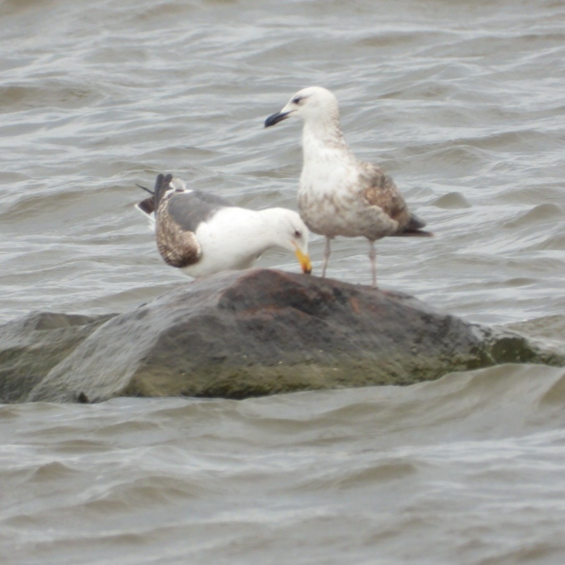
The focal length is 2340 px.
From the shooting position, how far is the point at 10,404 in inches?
511

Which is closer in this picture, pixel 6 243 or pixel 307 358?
pixel 307 358

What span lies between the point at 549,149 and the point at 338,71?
25.2ft

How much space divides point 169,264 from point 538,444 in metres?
4.82

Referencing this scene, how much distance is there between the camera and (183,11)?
3872cm

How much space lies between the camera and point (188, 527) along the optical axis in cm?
965

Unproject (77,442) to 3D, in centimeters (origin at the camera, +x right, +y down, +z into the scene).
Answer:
(-102, 80, 1164)

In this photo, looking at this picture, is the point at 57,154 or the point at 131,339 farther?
the point at 57,154

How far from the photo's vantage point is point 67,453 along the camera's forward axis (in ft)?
37.5

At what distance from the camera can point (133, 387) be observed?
12.2 m

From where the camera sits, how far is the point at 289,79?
33531 millimetres

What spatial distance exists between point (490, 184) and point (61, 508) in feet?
50.5

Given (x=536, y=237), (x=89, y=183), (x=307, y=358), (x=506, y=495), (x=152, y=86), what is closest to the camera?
(x=506, y=495)

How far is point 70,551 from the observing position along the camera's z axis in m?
9.30

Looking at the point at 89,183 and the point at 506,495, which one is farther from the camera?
the point at 89,183

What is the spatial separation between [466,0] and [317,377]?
26.8m

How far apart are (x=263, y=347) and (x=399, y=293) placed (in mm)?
1167

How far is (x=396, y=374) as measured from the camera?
488 inches

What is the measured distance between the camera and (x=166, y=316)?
12398mm

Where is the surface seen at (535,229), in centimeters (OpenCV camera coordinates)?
(238, -49, 2195)

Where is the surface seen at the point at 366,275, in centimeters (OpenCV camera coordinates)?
(72, -6, 1992)

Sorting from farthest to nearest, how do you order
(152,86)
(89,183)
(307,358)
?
(152,86) → (89,183) → (307,358)

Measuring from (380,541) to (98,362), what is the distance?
380 centimetres
